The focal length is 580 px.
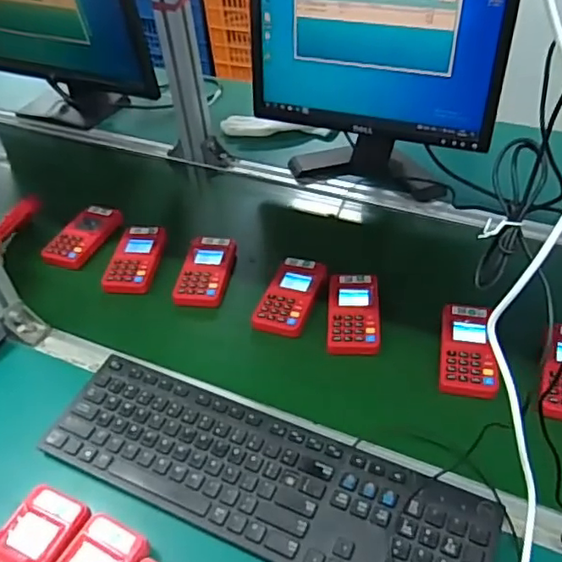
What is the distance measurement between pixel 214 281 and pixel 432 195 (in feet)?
1.21

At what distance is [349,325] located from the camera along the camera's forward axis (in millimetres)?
677

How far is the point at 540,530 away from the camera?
48.4 centimetres

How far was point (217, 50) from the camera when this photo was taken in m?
1.89

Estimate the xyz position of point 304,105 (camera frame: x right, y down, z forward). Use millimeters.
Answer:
(37, -268, 893)

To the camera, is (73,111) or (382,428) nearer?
(382,428)

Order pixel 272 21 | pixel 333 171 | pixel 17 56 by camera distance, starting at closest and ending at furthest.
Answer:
1. pixel 272 21
2. pixel 333 171
3. pixel 17 56

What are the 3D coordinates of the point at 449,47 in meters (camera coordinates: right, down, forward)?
(0.224, -0.307, 0.766)

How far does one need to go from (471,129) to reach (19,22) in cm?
82.9

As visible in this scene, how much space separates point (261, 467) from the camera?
0.54 m

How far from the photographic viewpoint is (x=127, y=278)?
0.78m

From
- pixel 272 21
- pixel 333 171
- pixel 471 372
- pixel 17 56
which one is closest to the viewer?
pixel 471 372

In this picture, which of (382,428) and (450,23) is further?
(450,23)

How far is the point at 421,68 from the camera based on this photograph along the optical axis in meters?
0.80

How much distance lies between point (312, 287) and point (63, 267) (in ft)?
1.14

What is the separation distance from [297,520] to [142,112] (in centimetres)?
94.1

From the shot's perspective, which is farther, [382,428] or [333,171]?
[333,171]

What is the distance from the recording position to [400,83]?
82.2cm

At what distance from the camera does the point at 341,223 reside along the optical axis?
1099 mm

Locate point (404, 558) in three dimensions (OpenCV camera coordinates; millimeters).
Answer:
(102, 229, 465)

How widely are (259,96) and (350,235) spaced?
32.0 centimetres

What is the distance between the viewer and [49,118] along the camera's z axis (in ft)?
3.86

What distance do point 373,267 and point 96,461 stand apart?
2.234ft
